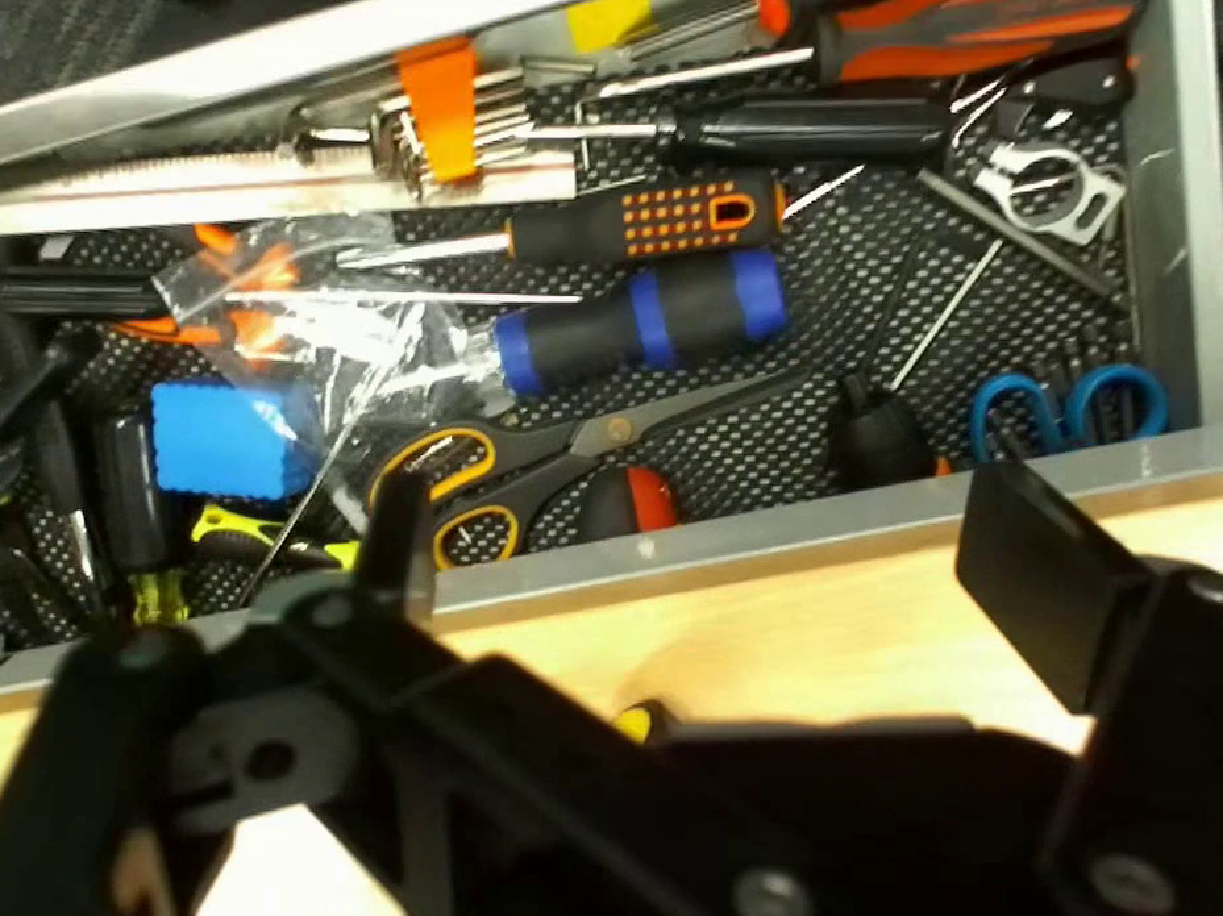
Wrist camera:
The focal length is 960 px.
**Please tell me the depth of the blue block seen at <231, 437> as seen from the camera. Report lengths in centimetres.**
39.1 cm

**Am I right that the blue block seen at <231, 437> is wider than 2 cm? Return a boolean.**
true

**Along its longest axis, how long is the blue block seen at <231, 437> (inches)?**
2.8 in

